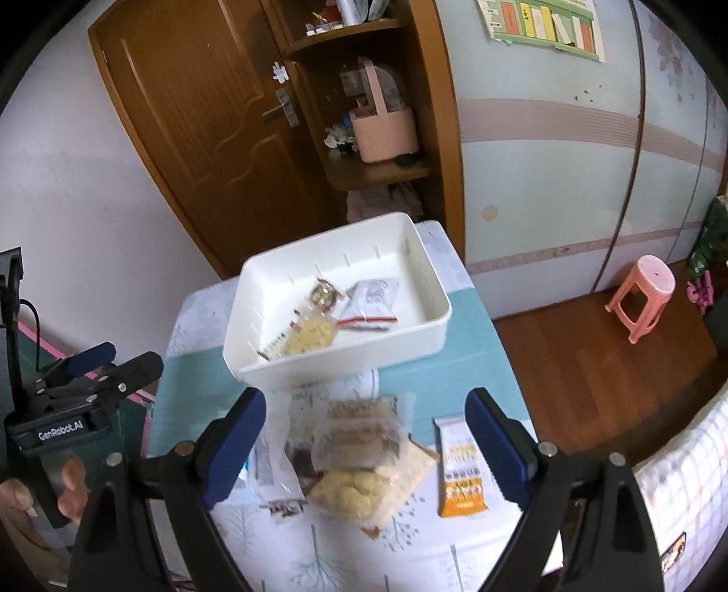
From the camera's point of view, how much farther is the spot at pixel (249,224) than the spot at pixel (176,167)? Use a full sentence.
How much farther the spot at pixel (249,224) is than the spot at pixel (176,167) from the camera: 13 inches.
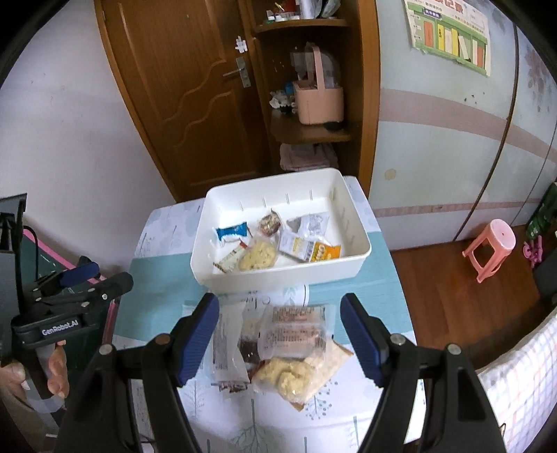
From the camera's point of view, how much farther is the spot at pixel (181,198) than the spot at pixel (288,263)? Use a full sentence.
How much farther the spot at pixel (181,198) is than the spot at pixel (288,263) from the camera: 46 inches.
